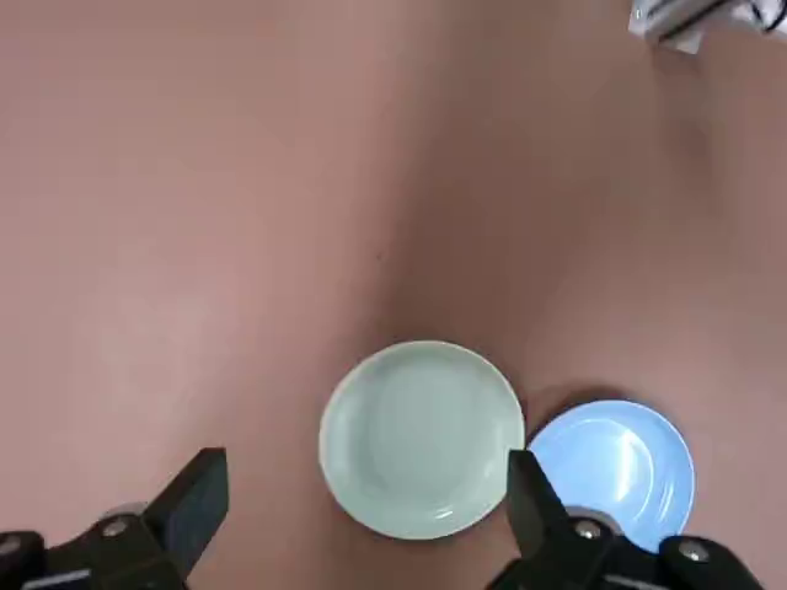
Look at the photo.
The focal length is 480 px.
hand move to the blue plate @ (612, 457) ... 23cm right, 16cm down, 33cm forward.
